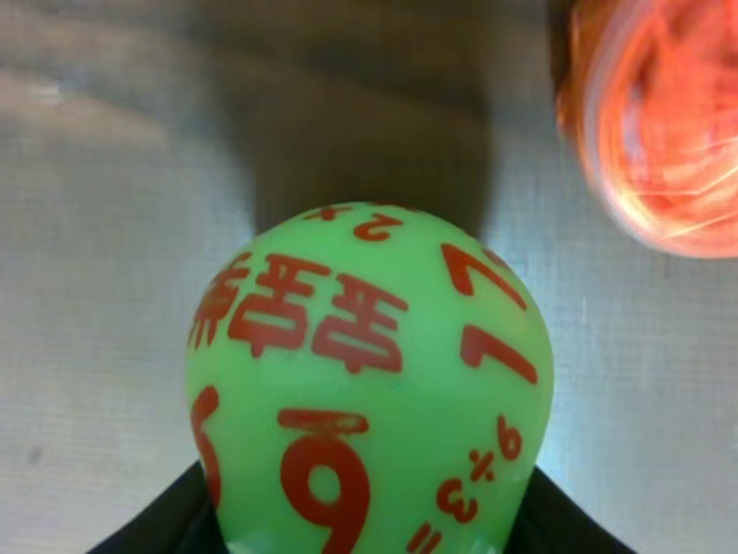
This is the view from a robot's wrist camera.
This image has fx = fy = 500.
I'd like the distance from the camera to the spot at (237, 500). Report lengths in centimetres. Approx. 6.3 cm
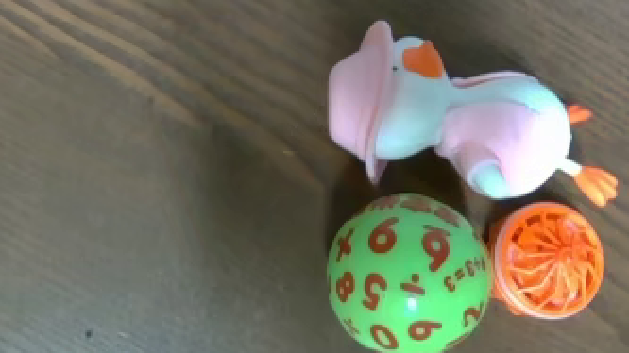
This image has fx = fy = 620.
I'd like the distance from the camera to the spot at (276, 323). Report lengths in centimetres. Approx. 27.1 cm
